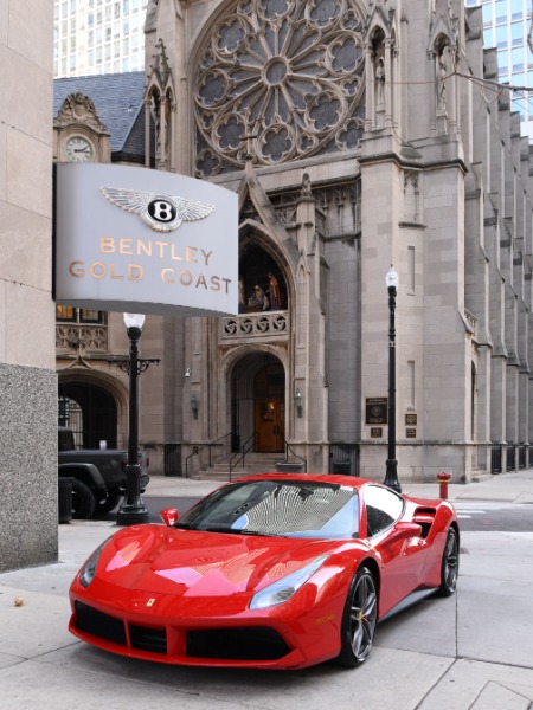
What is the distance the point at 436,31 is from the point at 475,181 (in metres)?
6.23

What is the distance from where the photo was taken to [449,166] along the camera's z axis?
2698 cm

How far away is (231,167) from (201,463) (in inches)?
467

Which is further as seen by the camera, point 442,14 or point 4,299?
point 442,14

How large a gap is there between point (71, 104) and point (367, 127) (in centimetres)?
1219

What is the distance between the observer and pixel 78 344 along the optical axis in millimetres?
30469

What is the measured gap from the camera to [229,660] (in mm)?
4746

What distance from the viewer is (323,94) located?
101 feet

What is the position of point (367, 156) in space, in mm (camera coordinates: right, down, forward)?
(3336, -6535, 26938)

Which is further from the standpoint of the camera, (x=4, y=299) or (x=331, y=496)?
(x=4, y=299)

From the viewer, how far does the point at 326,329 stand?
28625mm

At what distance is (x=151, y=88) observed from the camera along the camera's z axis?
32.1 m

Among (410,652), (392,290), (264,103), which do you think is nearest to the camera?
(410,652)

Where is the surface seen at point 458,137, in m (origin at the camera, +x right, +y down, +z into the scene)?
(6.38, -7.20, 27.09)

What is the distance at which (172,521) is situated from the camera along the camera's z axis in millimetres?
6688

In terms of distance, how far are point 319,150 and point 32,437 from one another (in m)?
23.8

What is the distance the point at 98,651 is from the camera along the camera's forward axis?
5.57m

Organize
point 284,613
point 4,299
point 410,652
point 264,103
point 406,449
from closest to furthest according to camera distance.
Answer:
1. point 284,613
2. point 410,652
3. point 4,299
4. point 406,449
5. point 264,103

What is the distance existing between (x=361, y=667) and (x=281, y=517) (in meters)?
1.26

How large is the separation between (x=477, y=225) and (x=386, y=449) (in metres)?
9.93

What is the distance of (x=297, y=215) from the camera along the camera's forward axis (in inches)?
1107

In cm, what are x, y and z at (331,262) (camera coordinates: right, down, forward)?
(228, -328, 2883)

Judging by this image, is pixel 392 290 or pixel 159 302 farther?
pixel 392 290
